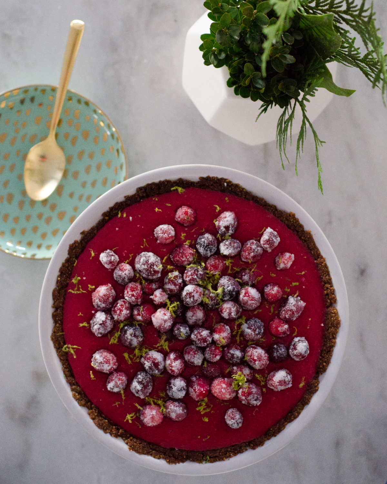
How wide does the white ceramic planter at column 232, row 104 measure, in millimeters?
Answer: 111 mm
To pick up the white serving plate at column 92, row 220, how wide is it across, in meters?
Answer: 0.248 m
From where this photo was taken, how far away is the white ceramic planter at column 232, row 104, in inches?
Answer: 20.0 in
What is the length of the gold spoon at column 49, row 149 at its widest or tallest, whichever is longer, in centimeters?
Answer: 16.1 cm
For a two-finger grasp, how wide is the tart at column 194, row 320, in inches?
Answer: 8.9 in
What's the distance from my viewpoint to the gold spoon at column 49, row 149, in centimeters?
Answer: 55.9 cm
